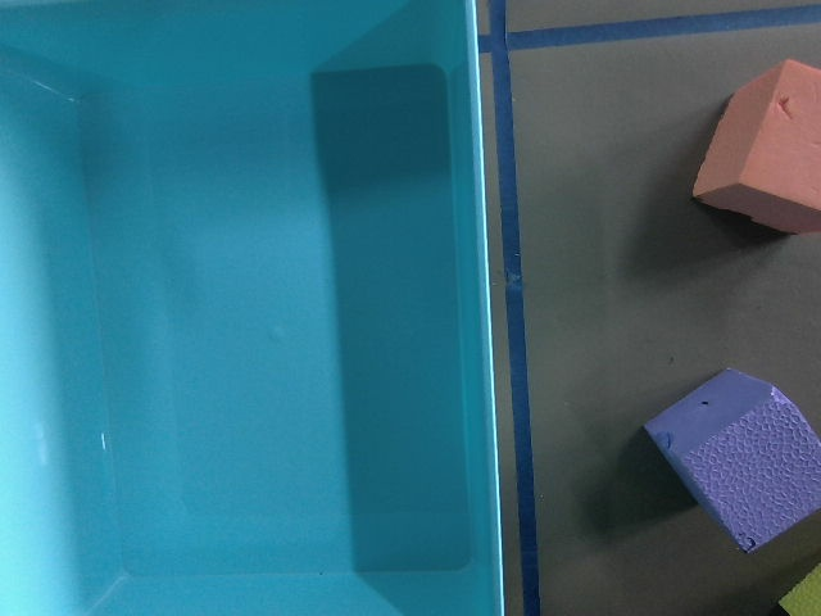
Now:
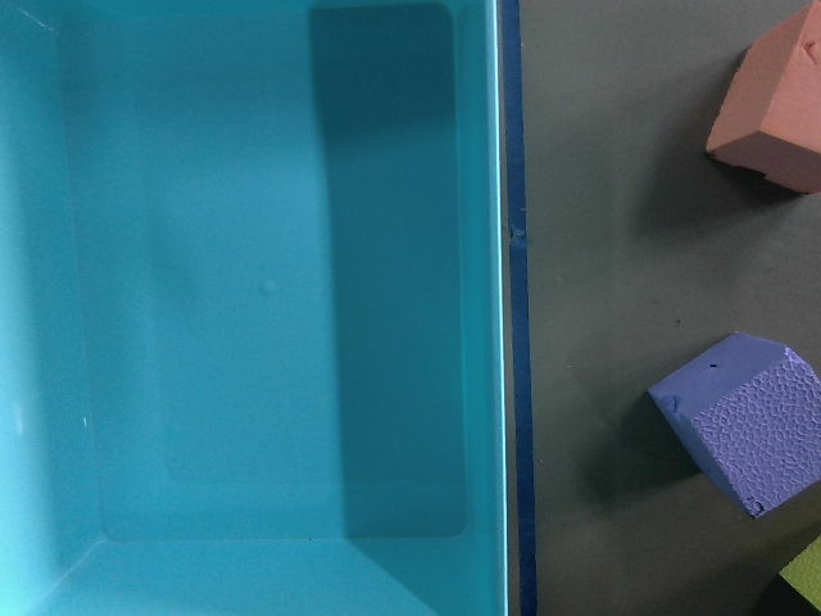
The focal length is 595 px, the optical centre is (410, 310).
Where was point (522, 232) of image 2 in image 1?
[518, 276]
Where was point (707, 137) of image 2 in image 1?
[693, 183]
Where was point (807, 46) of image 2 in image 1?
[782, 102]
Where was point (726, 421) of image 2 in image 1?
[716, 460]
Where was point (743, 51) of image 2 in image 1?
[726, 100]
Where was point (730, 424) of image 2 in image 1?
[720, 462]
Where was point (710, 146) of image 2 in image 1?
[696, 192]
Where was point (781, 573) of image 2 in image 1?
[781, 602]
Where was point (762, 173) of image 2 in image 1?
[749, 216]
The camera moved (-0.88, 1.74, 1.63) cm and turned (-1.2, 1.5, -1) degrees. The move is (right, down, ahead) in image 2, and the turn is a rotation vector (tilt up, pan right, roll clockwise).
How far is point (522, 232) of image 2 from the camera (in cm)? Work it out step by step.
Match in image 1: (518, 276)
Lens distortion: small
Corrected for the turn = (518, 276) rotated by (1.2, -1.5, 1) degrees = (503, 265)
Disparity in y = 265 − 232 = 33 px
Pixels from centre = 265 − 310 = -45 px
Depth = (focal length × move down − pixels from centre × move ahead) ÷ disparity = (595 × 1.74 − (-45) × 1.63) ÷ 33 = (1035.3 − (-73.35)) ÷ 33 = 1108.65 ÷ 33 = 33.6 cm
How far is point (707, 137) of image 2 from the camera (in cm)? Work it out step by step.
Match in image 1: (693, 183)
Lens distortion: small
Corrected for the turn = (693, 183) rotated by (1.2, -1.5, 1) degrees = (678, 176)
Disparity in y = 176 − 137 = 39 px
Pixels from centre = 176 − 310 = -134 px
Depth = (focal length × move down − pixels from centre × move ahead) ÷ disparity = (595 × 1.74 − (-134) × 1.63) ÷ 39 = (1035.3 − (-218.42)) ÷ 39 = 1253.72 ÷ 39 = 32.1 cm
